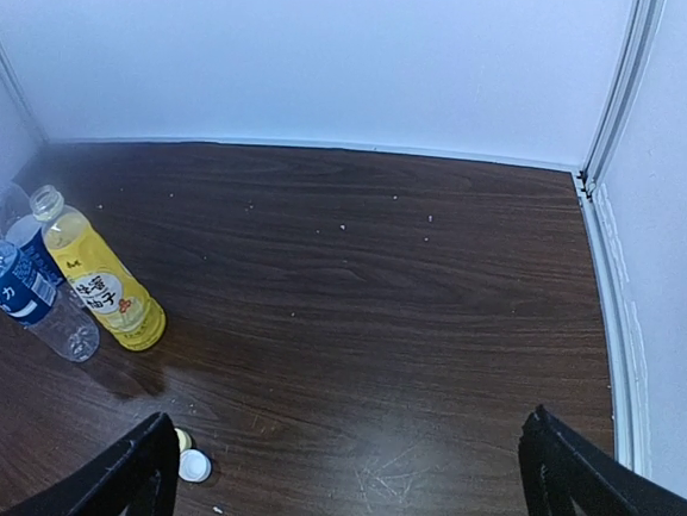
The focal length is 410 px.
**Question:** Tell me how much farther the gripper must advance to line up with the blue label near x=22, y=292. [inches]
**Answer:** 7.4 in

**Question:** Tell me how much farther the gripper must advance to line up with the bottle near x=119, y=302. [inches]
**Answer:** 9.1 in

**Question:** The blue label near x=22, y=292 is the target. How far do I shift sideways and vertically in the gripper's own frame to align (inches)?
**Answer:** left 12.4 in; down 3.6 in

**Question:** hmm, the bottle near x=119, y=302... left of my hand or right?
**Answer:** left

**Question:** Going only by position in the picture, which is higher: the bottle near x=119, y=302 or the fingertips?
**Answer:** the bottle near x=119, y=302

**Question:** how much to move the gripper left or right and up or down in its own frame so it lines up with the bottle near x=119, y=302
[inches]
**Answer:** left 8.8 in; down 4.8 in

